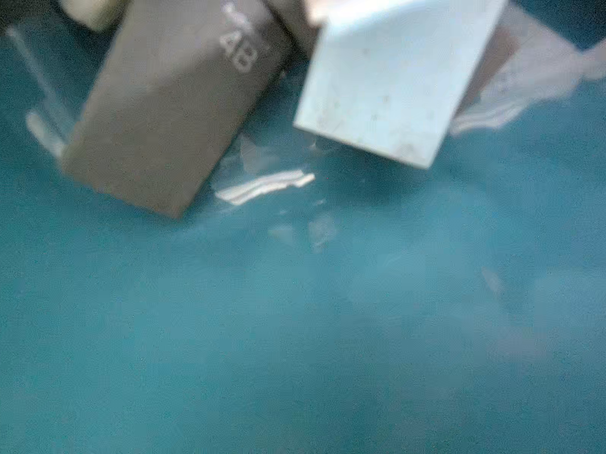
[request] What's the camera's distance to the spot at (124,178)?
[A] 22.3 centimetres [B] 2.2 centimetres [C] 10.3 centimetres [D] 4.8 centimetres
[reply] [D]
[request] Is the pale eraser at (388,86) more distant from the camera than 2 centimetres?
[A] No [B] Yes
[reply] [B]
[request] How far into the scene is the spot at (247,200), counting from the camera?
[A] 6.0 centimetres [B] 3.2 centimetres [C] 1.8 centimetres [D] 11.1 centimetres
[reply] [A]
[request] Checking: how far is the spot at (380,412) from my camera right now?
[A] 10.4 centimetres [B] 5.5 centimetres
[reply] [B]
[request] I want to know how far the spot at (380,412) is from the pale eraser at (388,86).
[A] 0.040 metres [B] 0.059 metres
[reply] [B]
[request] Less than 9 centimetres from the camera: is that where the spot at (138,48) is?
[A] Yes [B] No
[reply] [A]
